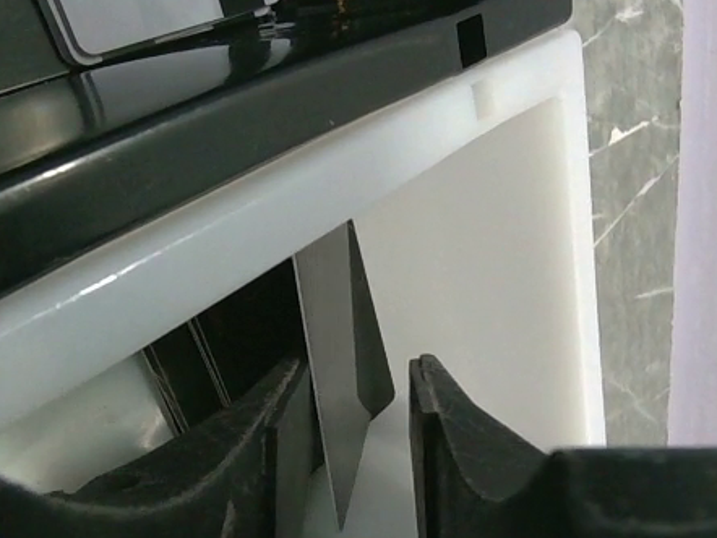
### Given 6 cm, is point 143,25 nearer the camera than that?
No.

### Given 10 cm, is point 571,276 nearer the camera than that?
No.

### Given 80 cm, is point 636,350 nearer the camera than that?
Yes.

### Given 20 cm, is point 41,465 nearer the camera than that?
Yes.

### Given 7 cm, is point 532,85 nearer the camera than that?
No.

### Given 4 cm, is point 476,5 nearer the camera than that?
No.

